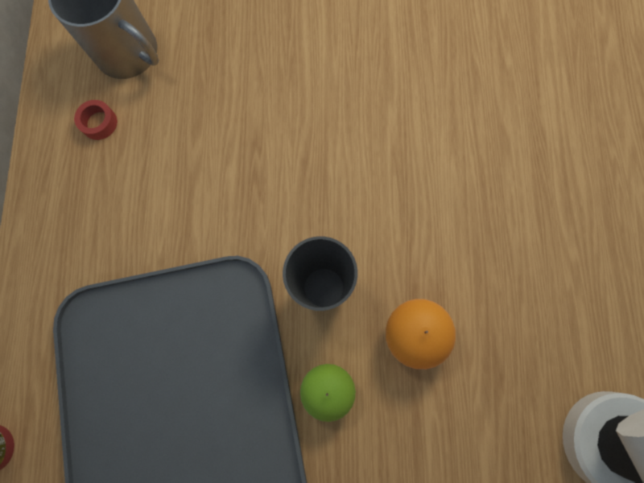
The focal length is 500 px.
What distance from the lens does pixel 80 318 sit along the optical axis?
59.1 centimetres

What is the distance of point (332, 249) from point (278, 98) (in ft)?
0.810

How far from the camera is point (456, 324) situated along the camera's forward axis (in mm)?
576

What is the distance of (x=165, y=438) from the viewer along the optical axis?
557 mm

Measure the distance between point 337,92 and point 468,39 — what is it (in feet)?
0.619

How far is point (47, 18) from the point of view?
0.690 metres

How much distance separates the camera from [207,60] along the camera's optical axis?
0.666m

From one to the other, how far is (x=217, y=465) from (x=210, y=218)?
11.22 inches

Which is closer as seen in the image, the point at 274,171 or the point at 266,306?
the point at 266,306

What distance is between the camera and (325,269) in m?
0.592

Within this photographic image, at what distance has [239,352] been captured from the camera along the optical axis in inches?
22.65

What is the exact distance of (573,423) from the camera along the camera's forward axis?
1.721 feet

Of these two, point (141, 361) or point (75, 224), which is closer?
point (141, 361)

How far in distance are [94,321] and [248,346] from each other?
18.7cm

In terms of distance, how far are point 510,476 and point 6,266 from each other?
0.639m

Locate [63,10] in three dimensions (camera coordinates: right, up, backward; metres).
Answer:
(-0.310, 0.278, -0.597)

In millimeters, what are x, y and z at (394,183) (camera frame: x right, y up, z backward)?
(91, 72, -617)

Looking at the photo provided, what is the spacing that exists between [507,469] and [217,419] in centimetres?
32.3

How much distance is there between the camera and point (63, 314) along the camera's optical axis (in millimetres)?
592

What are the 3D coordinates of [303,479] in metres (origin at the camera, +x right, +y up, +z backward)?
(-0.019, -0.256, -0.534)
